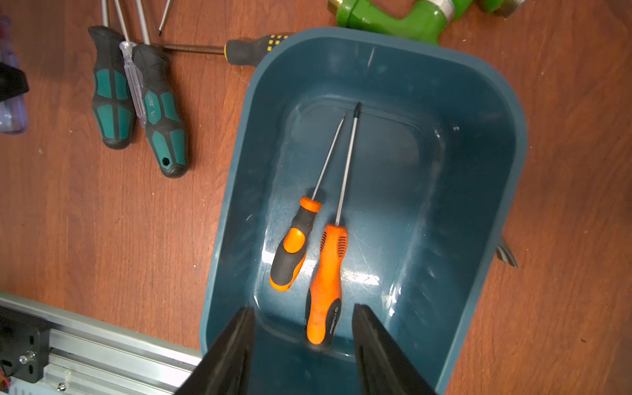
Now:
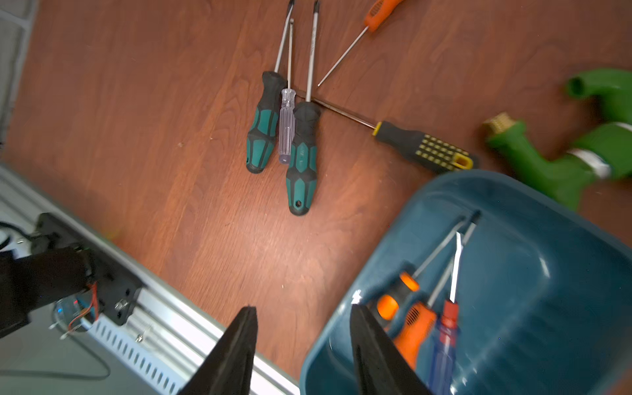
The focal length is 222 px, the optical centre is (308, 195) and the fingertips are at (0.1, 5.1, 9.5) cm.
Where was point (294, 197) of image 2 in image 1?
[159, 156]
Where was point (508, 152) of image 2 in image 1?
[358, 23]
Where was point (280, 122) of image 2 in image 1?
[129, 82]
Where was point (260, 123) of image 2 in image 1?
[99, 87]
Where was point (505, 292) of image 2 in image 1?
[410, 181]
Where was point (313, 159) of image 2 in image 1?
[170, 107]
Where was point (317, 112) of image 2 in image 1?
[159, 55]
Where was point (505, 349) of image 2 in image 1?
[427, 239]
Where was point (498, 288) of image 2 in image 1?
[402, 178]
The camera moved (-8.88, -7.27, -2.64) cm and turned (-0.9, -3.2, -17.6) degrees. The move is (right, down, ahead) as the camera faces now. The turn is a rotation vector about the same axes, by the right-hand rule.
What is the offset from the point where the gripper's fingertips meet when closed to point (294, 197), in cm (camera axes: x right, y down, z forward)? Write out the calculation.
Same point in image 1: (159, 156)
Lens distortion: small
With the camera's turn undone = (159, 156) rotated by (0.9, 3.2, 17.6) degrees = (194, 114)
Parallax in x = 194 − 294 = -100 px
Pixels from centre = 194 − 308 = -114 px
Depth = (focal length × move right − pixels from centre × move ahead) ÷ parallax = (222 × (-8.88) − (-114) × (-2.64)) ÷ (-100) = (-1971.36 − 300.96) ÷ (-100) = -2272.32 ÷ (-100) = 22.7 cm
Right of the camera = (x − centre x) × depth ÷ focal length = (294 − 308) × 22.7 ÷ 222 = -1.4 cm
Down from the camera = (y − centre y) × depth ÷ focal length = (197 − 195) × 22.7 ÷ 222 = 0.2 cm
Offset = (right, down, depth) − fingertips = (-1.4, 0.2, 22.7) − (0.1, 5.1, 9.5) = (-1.5, -4.9, 13.2) cm
Between the fingers? no
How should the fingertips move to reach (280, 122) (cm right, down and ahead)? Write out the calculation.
Same point in image 1: (129, 82)
Lens distortion: small
With the camera's turn undone = (129, 82) rotated by (0.9, 3.2, 17.6) degrees = (188, 36)
Parallax in x = 188 − 280 = -92 px
Pixels from centre = 188 − 308 = -120 px
Depth = (focal length × move right − pixels from centre × move ahead) ÷ parallax = (222 × (-8.88) − (-120) × (-2.64)) ÷ (-92) = (-1971.36 − 316.8) ÷ (-92) = -2288.16 ÷ (-92) = 24.9 cm
Right of the camera ≈ -3.1 cm
Down from the camera ≈ -7.7 cm
Offset = (right, down, depth) − fingertips = (-3.1, -7.7, 24.9) − (0.1, 5.1, 9.5) = (-3.2, -12.8, 15.4) cm
Between the fingers? no
